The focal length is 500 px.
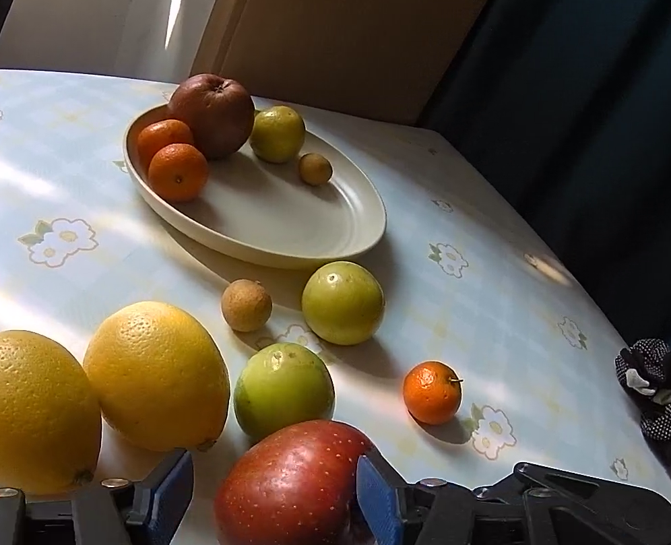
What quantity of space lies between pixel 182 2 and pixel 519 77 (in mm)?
485

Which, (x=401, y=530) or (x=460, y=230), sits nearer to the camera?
(x=401, y=530)

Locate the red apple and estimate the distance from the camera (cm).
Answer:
[292,502], 13.5 cm

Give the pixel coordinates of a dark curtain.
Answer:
(651,86)

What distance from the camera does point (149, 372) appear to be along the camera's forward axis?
0.552 feet

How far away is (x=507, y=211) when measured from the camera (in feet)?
1.979

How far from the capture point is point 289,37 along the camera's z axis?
1.746 ft

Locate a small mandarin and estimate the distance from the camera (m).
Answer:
[430,393], 0.263 m

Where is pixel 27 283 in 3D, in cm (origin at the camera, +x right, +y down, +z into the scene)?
(-15.6, 0.1, 22.4)

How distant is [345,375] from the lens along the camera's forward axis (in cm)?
27.6

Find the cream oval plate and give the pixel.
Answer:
(349, 228)

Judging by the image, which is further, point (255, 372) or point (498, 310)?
point (498, 310)

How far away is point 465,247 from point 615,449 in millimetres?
226

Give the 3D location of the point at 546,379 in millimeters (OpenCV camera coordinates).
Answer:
(169, 79, 371)

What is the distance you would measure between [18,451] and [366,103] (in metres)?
0.608

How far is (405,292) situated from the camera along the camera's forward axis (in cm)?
36.4

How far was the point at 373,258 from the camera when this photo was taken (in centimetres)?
37.8

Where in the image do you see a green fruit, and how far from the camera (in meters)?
(283, 391), 0.201 meters

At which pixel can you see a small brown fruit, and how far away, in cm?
(244, 305), 25.2 cm

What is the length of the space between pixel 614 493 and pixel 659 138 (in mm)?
506

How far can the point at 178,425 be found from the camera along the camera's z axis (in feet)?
0.567

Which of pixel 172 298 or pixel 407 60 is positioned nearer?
pixel 172 298

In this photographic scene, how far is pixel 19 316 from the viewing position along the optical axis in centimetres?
20.8
